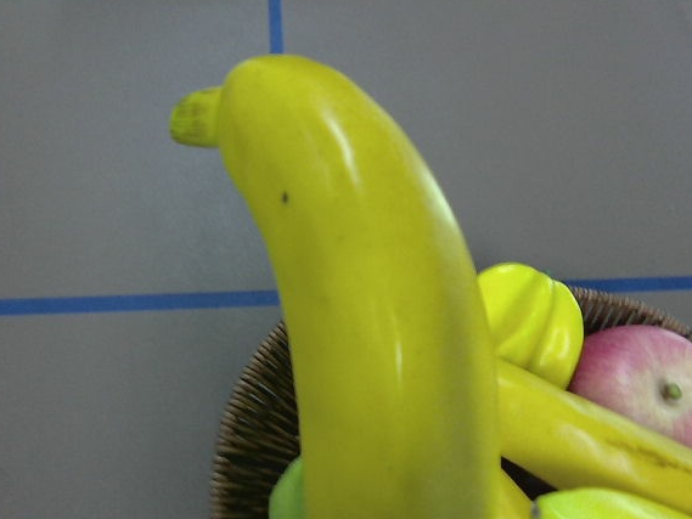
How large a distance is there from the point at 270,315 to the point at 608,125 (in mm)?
307

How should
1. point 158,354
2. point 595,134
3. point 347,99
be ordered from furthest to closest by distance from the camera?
1. point 595,134
2. point 158,354
3. point 347,99

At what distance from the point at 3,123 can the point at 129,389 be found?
0.691 feet

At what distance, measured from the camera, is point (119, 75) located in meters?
0.408

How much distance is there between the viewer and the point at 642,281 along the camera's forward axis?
392 mm

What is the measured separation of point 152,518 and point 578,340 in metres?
0.238

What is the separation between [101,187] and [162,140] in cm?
5.3

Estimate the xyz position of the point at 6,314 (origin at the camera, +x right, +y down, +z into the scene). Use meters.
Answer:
(-0.201, 0.032, 0.328)

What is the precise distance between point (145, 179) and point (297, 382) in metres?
0.295

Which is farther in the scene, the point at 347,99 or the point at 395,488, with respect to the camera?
the point at 347,99

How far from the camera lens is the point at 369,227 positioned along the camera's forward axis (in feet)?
0.368

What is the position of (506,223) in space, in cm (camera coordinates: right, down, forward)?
(11.3, -2.6, 39.7)

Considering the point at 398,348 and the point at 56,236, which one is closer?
the point at 398,348

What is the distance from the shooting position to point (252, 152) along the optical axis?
131 mm

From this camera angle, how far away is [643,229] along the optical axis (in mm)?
410

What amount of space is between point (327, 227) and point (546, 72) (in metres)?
0.412

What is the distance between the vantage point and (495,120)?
43.3cm

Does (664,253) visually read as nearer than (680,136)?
Yes

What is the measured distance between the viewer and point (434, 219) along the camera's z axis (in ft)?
0.386

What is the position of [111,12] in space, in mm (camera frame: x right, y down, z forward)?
(-182, -192, 430)

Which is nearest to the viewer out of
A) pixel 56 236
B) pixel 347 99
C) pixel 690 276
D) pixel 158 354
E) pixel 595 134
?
pixel 347 99

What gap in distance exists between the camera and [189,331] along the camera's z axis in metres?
0.338

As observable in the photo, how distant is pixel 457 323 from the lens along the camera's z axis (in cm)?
11.2
